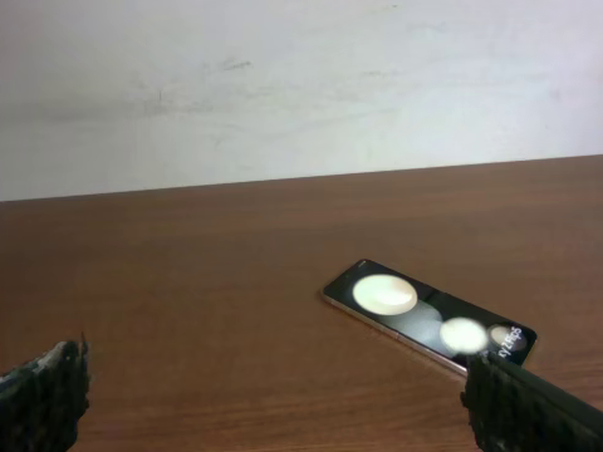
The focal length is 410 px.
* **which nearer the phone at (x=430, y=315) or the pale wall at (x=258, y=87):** The phone
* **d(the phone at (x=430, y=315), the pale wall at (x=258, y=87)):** 377 millimeters
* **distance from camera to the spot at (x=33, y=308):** 385 millimeters
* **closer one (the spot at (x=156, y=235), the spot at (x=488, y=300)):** The spot at (x=488, y=300)
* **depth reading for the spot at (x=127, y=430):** 270 millimeters
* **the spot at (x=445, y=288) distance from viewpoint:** 385 millimeters
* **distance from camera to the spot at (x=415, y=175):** 610 millimeters
